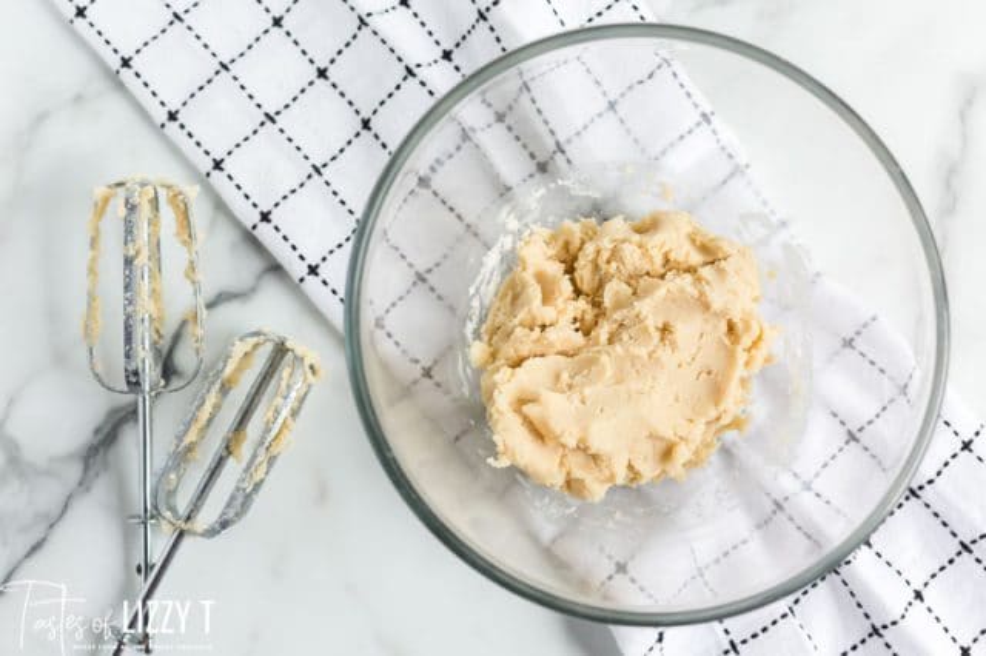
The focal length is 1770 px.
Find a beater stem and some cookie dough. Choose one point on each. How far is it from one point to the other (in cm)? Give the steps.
Beater stem: pixel (144, 490), depth: about 72.6 cm
Cookie dough: pixel (621, 350), depth: about 68.3 cm
Offset in the image plane: about 20.1 cm
Depth offset = 72.6 - 68.3 = 4.3 cm
Total distance = sqrt(offset in the image plane^2 + depth offset^2) = sqrt(20.1^2 + 4.3^2) = 20.6 cm
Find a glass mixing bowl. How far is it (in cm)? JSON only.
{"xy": [632, 168], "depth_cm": 73.3}
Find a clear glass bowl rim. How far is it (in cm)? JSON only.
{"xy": [358, 319], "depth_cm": 67.1}
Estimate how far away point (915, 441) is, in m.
0.69
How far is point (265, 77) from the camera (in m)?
0.74
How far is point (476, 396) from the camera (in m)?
0.72
